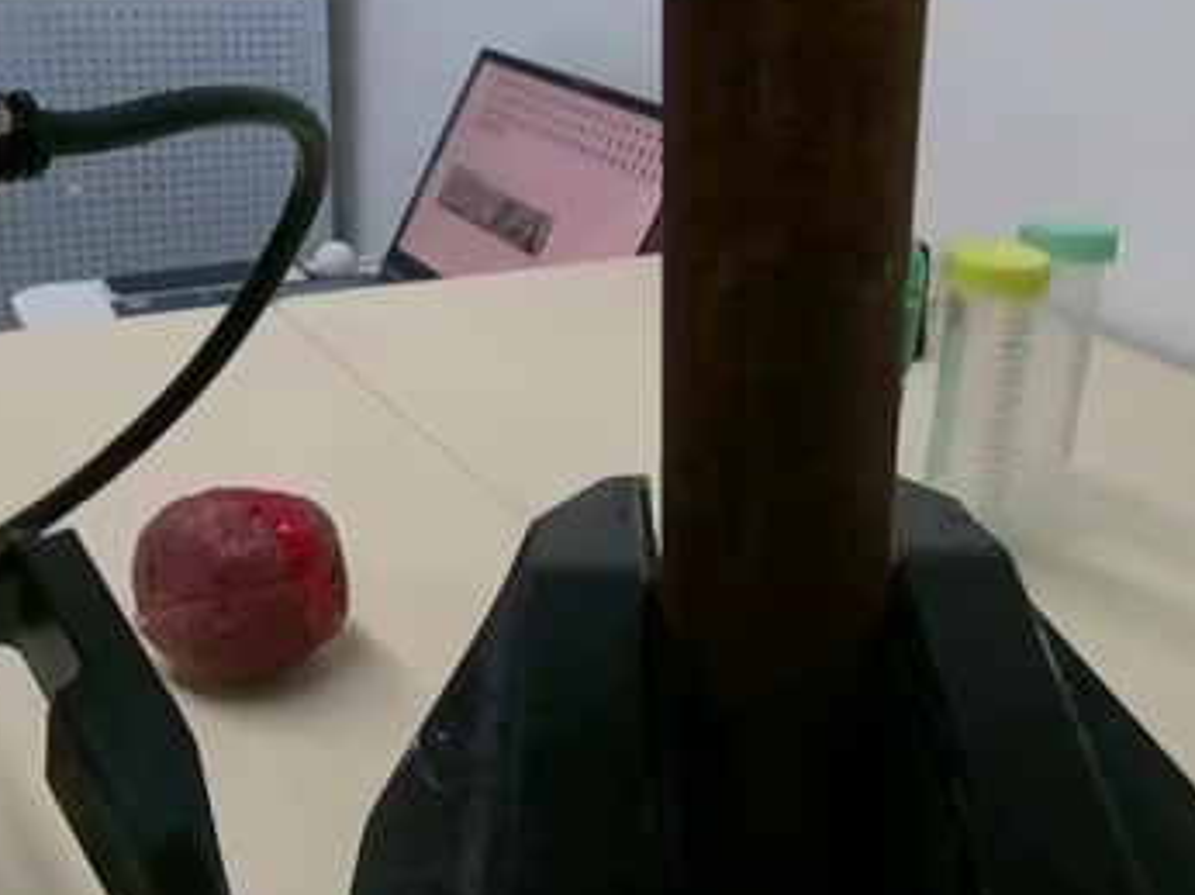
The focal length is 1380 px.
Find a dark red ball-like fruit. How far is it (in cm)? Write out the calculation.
Location: (236, 564)
Endpoints: (223, 488), (256, 682)
Apparent size = sqrt((256 - 223)^2 + (682 - 488)^2) = 197 px
Real size ≈ 5.3 cm
Depth = focal length * real size / apparent size = 1380 * 5.3 / 197 = 37.1 cm
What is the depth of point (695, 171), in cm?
6.6
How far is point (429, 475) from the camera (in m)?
0.506
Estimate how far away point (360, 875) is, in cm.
6.2
